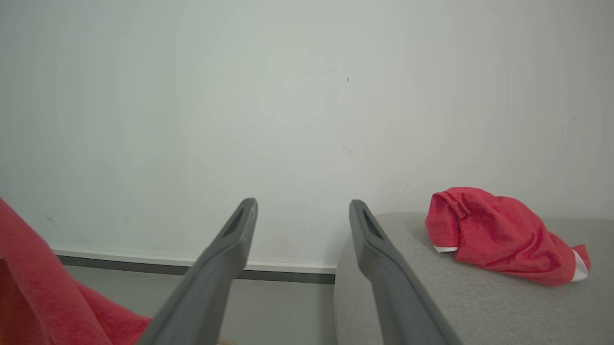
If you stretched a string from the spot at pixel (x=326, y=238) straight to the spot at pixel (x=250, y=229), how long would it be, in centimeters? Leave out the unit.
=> 61.7
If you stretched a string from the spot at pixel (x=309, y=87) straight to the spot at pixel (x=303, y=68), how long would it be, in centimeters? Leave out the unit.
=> 4.1
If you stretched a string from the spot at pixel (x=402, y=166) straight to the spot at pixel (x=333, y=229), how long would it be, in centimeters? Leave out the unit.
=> 25.6
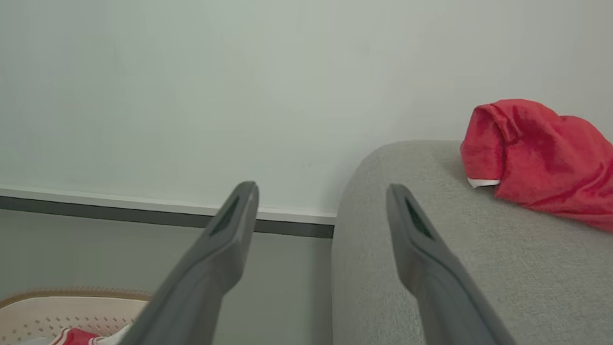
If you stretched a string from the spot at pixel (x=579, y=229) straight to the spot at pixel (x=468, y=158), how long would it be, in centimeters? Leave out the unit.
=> 12.4
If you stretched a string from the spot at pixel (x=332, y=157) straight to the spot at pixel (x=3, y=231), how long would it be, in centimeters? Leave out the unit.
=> 74.1
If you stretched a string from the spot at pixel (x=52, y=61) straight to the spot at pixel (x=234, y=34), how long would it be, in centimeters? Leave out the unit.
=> 33.8
